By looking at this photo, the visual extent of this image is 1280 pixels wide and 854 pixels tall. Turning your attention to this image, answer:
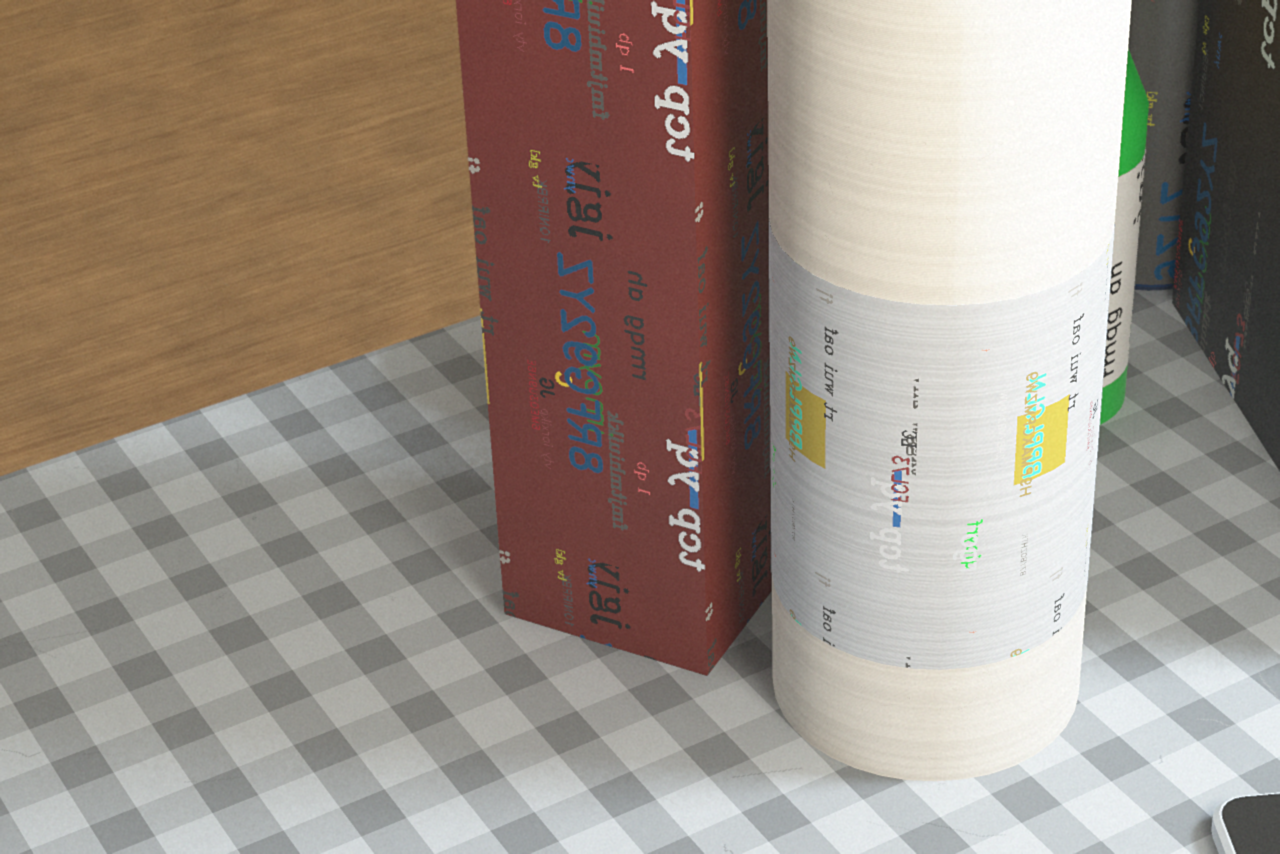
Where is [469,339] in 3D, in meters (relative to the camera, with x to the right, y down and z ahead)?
(-0.059, -0.030, 0.942)

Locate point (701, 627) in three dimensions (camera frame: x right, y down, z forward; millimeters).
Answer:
(18, 58, 777)

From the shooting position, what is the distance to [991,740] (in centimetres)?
74.2

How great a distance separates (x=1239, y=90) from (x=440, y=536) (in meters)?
0.29

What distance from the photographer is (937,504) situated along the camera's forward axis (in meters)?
0.69

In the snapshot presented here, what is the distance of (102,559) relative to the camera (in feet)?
2.77

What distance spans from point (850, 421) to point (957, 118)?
0.09 meters

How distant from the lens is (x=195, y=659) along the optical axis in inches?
31.59

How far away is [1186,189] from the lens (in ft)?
3.00

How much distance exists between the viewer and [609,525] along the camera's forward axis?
0.77 m

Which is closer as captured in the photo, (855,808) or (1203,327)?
(855,808)

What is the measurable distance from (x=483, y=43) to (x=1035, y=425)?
173mm

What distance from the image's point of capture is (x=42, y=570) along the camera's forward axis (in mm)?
841

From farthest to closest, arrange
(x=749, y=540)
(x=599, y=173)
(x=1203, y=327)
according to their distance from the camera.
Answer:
1. (x=1203, y=327)
2. (x=749, y=540)
3. (x=599, y=173)

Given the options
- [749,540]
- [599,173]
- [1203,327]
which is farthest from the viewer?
[1203,327]

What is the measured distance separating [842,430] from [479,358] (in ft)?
0.86

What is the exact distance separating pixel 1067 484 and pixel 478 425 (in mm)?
253

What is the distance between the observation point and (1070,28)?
626 millimetres

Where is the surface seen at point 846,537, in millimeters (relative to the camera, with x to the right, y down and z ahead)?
(54, 29, 710)

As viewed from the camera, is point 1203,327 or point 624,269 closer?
point 624,269

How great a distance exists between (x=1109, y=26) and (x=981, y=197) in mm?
50

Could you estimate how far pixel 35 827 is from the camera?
29.32 inches
